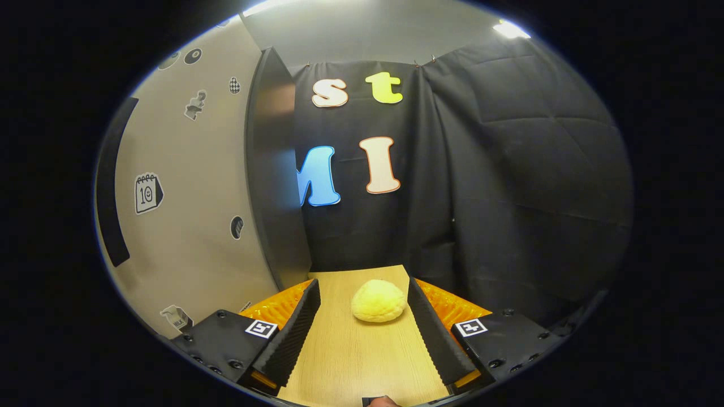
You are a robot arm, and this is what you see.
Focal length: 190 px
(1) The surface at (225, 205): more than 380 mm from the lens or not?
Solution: No
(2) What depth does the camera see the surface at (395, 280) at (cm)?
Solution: 65.4 cm from the camera.
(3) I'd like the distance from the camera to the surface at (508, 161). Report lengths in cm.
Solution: Approximately 51.3 cm.
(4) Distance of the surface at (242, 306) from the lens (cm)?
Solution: The camera is 21.4 cm from the surface at (242, 306).
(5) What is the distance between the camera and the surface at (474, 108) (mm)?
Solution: Roughly 589 mm from the viewpoint.
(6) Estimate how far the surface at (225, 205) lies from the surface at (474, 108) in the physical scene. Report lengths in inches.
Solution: They're about 37.6 in apart.
